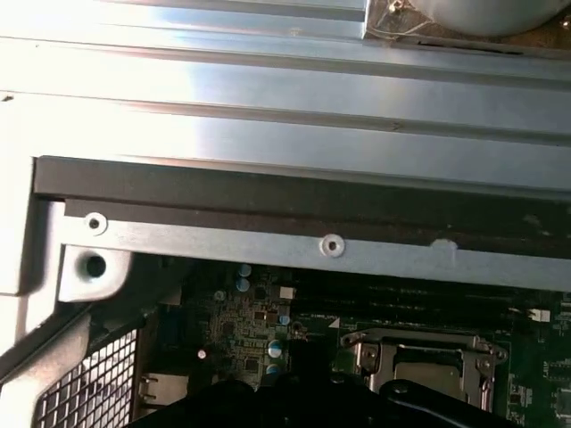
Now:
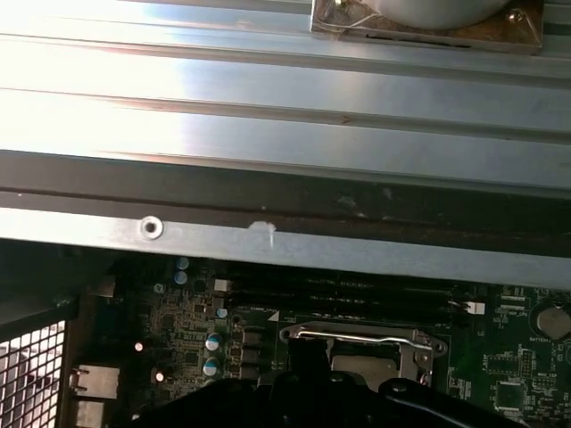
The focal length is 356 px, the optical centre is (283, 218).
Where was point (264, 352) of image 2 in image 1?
[324, 359]
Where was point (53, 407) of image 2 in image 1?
[127, 415]
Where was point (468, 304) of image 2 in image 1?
[533, 311]
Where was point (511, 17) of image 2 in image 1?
[565, 24]
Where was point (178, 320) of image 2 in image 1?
[238, 327]
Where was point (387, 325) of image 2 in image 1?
[448, 331]
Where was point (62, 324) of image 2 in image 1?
[134, 332]
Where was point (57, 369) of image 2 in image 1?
[130, 378]
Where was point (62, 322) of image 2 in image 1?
[135, 330]
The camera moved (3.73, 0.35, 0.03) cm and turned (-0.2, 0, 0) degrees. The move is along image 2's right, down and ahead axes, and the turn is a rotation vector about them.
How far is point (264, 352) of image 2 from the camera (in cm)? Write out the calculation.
Same point in image 1: (324, 359)
Lens distortion: small
Without the rotation = (324, 359) rotated by (0.2, 0, 0) degrees = (324, 358)
Shift in x = 324 - 264 = 60 px
Pixels from centre = 324 - 283 = 41 px
Depth = (focal length × move right - pixels from centre × move ahead) / shift = (356 × 3.73 - 41 × 0.03) / 60 = (1327.88 - 1.23) / 60 = 1326.65 / 60 = 22.1 cm
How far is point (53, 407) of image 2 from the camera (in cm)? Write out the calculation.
Same point in image 1: (127, 415)
Lens distortion: small
Without the rotation = (127, 415) rotated by (0.2, 0, 0) degrees = (127, 413)
Shift in x = 127 - 53 = 74 px
Pixels from centre = 127 - 283 = -156 px
Depth = (focal length × move right - pixels from centre × move ahead) / shift = (356 × 3.73 - (-156) × 0.03) / 74 = (1327.88 - (-4.68)) / 74 = 1332.56 / 74 = 18.0 cm
